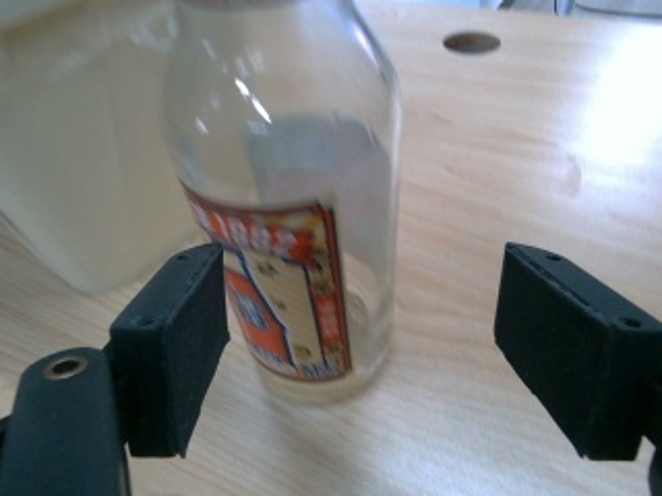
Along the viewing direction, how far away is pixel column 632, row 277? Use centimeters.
Close to 21.4 cm.
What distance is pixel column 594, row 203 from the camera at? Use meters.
0.250 m from the camera.
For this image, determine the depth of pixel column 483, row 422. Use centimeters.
Maybe 17.4 cm.
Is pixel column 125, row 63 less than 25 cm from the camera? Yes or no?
yes
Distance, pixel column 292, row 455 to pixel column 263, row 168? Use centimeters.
I'd say 11.7 cm.
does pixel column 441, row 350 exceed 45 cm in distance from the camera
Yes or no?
no
